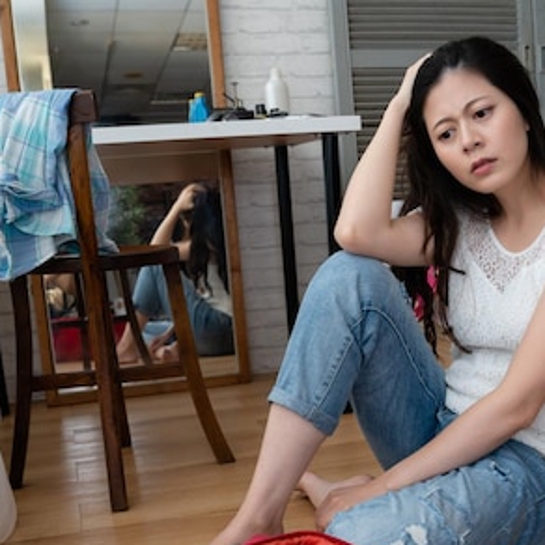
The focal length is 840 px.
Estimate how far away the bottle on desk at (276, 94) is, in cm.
244.5
